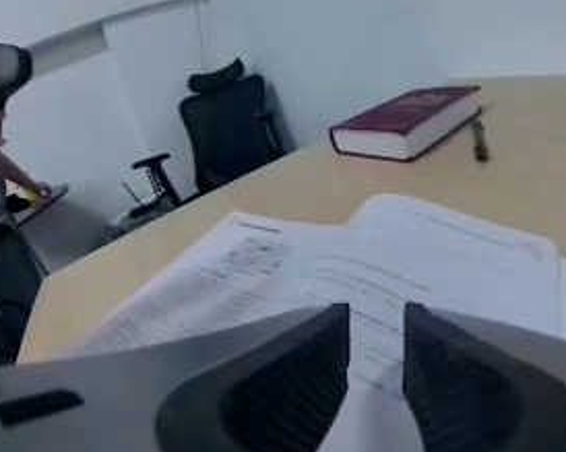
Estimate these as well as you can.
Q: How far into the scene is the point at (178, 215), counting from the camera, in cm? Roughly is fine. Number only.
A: 48
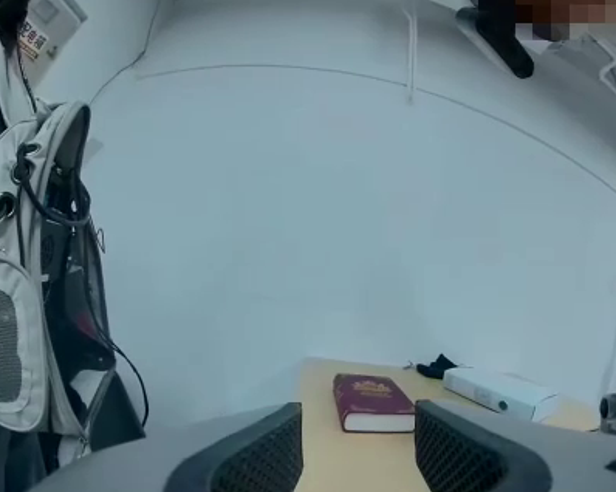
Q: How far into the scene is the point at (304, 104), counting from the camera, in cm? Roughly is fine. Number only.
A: 105
